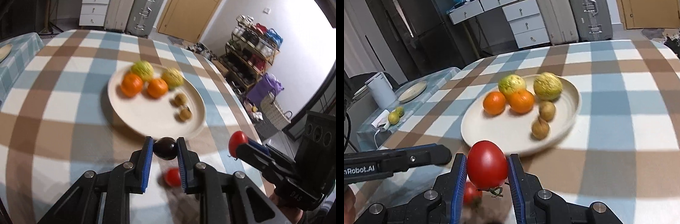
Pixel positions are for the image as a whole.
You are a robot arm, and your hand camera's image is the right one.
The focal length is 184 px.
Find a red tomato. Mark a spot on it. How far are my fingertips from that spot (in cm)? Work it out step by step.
Where the fingertips would meet: pixel (487, 165), depth ~ 12.9 cm
Red tomato: pixel (487, 164), depth ~ 11.5 cm
Forward = object depth - fingertip depth = 11.5 - 12.9 = -1.4 cm
Right of the fingertips ~ -0.1 cm
Down from the fingertips ~ -0.4 cm
Total distance = sqrt(forward**2 + right**2 + down**2) = sqrt((-1.4)**2 + (-0.1)**2 + (-0.4)**2) = 1.5 cm
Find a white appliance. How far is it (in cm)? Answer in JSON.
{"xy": [380, 90], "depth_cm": 104.9}
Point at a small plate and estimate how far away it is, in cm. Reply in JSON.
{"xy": [413, 91], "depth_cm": 99.0}
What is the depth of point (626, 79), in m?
0.261
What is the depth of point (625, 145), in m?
0.174
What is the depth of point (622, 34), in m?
1.494
